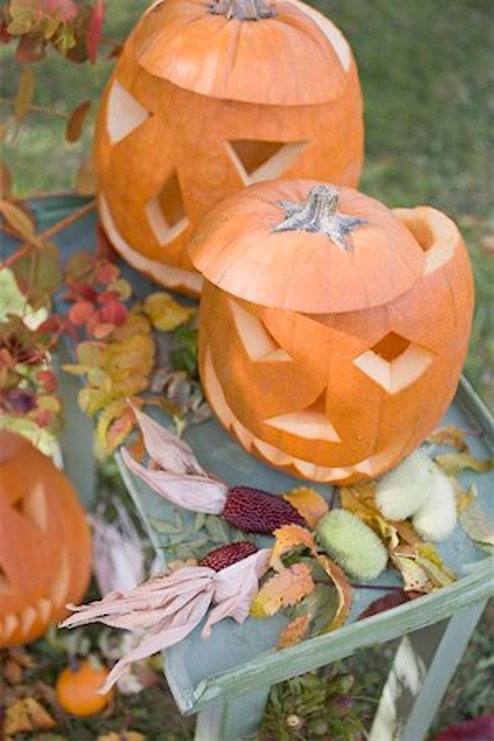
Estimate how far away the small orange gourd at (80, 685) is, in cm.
173.0
